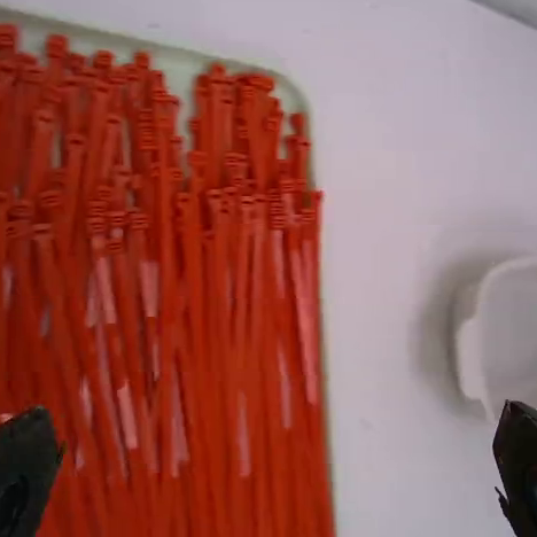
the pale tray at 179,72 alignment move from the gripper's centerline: 6 centimetres to the left and 6 centimetres up
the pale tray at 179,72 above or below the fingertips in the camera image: above
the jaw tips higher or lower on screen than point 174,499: higher
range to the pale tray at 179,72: 27 centimetres
